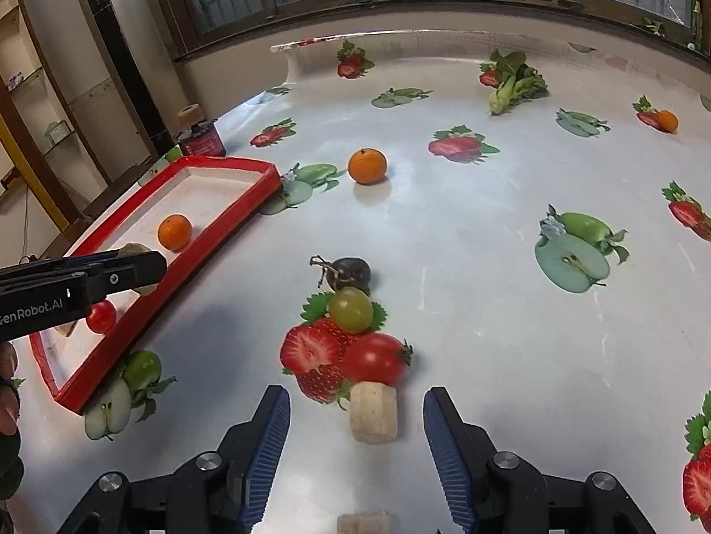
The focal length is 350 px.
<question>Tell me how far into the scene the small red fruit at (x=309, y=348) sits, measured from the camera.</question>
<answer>21.7 cm</answer>
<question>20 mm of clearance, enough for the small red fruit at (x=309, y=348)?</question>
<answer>nope</answer>
